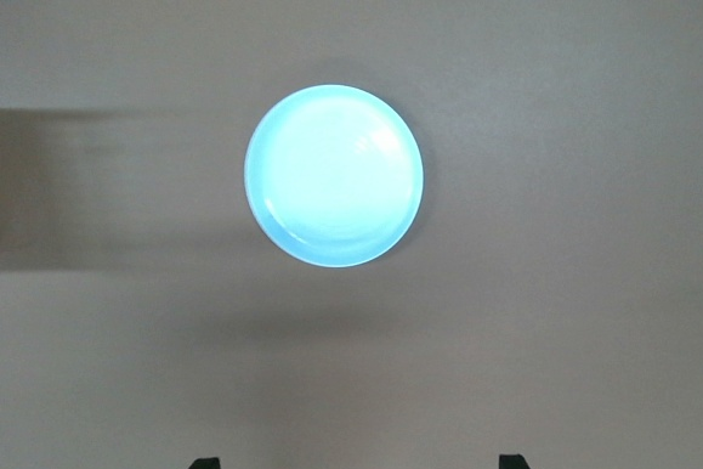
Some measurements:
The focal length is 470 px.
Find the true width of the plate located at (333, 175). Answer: 18.8 centimetres
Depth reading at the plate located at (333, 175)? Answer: 50.2 centimetres
